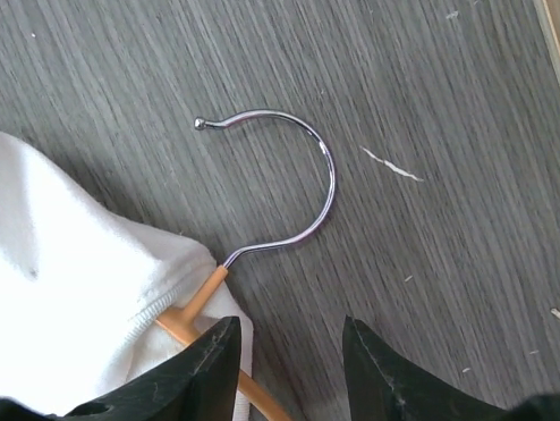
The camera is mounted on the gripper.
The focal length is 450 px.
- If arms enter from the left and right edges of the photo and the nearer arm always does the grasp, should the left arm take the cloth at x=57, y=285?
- yes
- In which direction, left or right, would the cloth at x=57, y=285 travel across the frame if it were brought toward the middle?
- right
